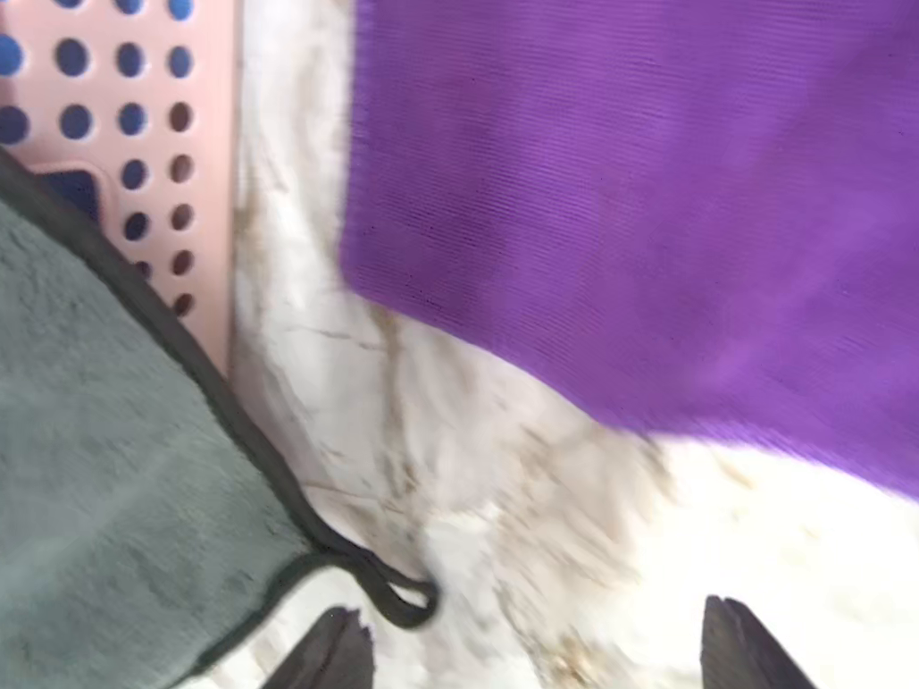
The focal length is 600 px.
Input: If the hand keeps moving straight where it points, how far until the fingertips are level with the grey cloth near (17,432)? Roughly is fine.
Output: Something like 0.05 m.
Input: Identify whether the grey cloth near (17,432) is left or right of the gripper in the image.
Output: My answer: left.
